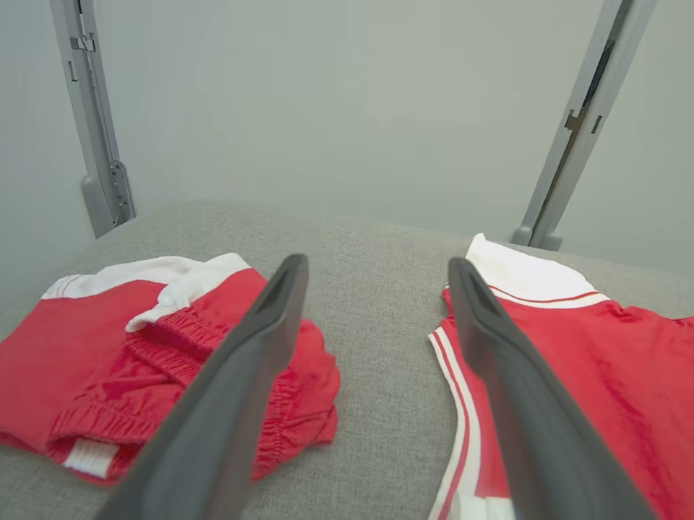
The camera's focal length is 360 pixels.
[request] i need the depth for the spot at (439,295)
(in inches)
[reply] about 12.5 in
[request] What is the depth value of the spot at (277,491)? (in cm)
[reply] about 18.1 cm
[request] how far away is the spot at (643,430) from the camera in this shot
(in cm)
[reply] about 20.9 cm
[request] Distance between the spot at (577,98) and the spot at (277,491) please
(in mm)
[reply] about 783 mm
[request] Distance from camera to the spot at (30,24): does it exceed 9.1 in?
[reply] yes
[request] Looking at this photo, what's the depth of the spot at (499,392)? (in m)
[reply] about 0.071 m
